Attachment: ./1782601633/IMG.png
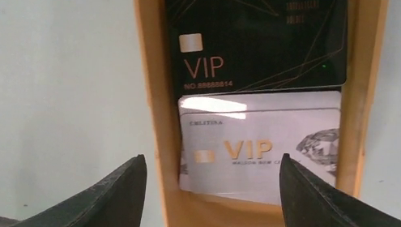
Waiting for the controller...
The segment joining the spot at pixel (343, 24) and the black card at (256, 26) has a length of 1.6 inches.
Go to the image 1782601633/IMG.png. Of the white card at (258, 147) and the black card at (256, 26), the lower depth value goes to the black card.
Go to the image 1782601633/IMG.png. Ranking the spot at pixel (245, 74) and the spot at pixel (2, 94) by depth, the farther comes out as the spot at pixel (2, 94).
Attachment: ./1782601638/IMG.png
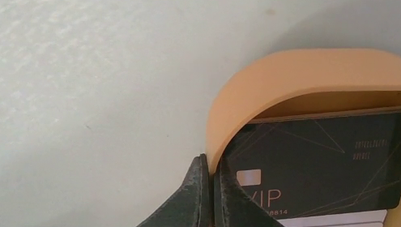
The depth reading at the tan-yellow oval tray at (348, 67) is 4.8 inches.
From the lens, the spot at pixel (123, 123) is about 7.1 inches away.
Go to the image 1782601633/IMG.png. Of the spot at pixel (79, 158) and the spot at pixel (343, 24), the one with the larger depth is the spot at pixel (79, 158).
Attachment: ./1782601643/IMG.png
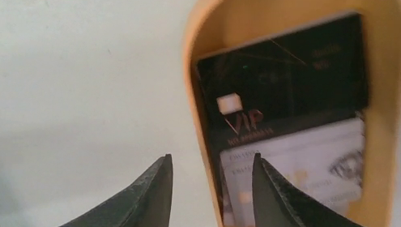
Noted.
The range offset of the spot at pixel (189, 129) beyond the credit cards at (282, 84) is 1.3 inches.
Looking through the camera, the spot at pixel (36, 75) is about 7.3 inches away.
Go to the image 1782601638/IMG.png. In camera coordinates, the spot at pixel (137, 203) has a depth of 8.0 inches.
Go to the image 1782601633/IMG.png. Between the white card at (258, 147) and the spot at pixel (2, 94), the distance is 6.5 inches.
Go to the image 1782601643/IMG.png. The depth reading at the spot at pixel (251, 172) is 8.0 inches.
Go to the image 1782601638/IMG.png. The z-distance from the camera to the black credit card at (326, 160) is 5.9 inches.
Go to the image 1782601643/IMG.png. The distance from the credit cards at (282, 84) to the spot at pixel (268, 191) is 3.3 inches.
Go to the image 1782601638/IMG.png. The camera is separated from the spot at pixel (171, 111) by 6.9 inches.
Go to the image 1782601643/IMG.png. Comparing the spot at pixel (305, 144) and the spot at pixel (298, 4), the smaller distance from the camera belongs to the spot at pixel (298, 4).
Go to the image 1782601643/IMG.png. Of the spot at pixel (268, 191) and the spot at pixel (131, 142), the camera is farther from the spot at pixel (131, 142).
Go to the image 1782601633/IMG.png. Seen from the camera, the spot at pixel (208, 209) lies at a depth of 8.6 inches.
